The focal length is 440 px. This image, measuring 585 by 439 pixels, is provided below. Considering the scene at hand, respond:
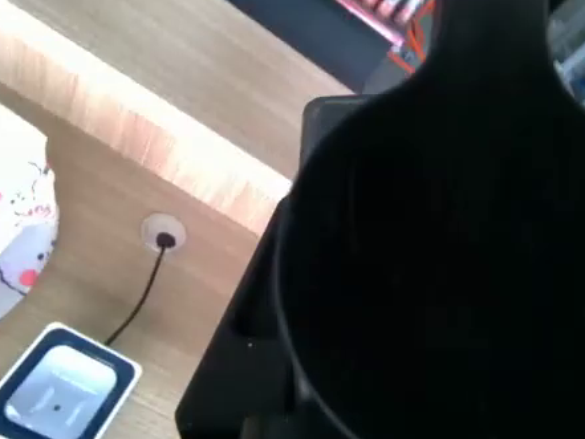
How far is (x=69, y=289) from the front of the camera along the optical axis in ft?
1.749

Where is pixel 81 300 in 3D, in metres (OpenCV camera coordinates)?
(-0.245, 0.095, 0.532)

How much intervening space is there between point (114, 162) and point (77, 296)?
21.8 centimetres

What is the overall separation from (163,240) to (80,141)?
0.599ft

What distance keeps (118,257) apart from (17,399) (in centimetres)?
21.3

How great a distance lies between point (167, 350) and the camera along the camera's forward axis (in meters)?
0.548

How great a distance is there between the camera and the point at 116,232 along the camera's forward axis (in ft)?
1.980

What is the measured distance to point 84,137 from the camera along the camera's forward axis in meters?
0.649

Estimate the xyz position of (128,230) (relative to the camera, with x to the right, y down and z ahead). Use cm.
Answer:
(-22.2, 1.5, 61.5)

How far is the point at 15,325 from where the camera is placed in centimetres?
48.3

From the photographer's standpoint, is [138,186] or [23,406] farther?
[138,186]

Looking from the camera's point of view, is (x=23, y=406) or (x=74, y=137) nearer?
(x=23, y=406)

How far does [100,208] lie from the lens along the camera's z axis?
2.010ft

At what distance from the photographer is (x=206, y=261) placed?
0.650 m

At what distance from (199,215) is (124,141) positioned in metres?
0.149

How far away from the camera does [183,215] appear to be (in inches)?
26.60

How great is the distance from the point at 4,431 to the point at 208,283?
0.945 feet

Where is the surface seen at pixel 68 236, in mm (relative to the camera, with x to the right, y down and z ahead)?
(-278, 22, 570)

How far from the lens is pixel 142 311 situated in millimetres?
562

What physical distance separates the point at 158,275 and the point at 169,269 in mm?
17
